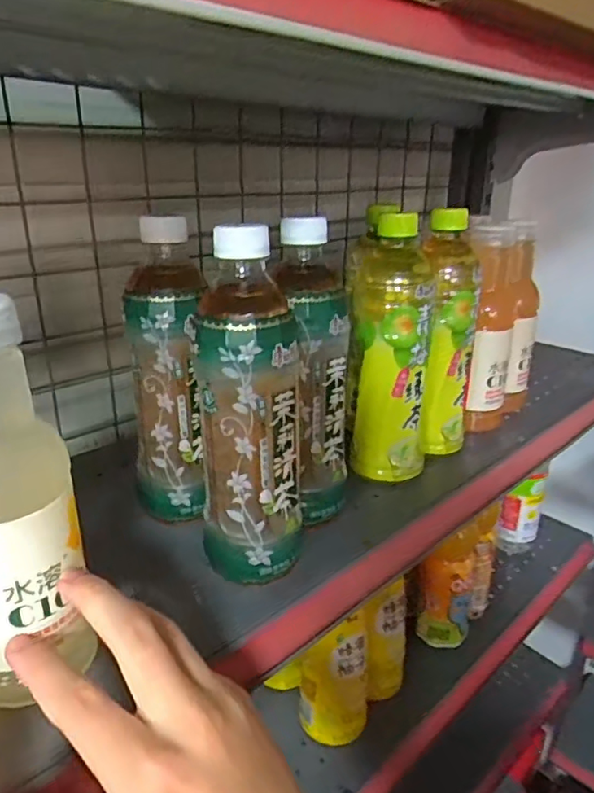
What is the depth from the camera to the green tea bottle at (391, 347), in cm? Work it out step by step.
Edges: (398, 212), (383, 483)
True span parallel to the image plane ≈ 22.3 cm
Apparent span = sqrt((398 - 383)^2 + (483 - 212)^2) = 271 px
Focal length ≈ 560 px
Depth = focal length * true span / apparent span = 560 * 22.3 / 271 = 46.1 cm
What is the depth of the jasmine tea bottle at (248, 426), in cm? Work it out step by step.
Edges: (244, 224), (253, 584)
True span parallel to the image plane ≈ 22.1 cm
Apparent span = sqrt((253 - 244)^2 + (584 - 224)^2) = 360 px
Depth = focal length * true span / apparent span = 560 * 22.1 / 360 = 34.4 cm
